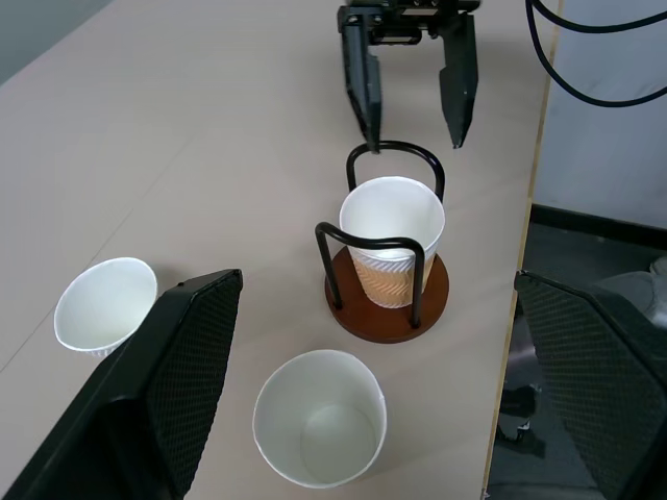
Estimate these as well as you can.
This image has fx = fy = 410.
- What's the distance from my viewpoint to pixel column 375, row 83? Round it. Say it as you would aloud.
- nine inches
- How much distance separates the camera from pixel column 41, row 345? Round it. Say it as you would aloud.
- fourteen inches
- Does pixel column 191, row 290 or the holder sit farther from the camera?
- the holder
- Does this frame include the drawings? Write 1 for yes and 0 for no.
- 0
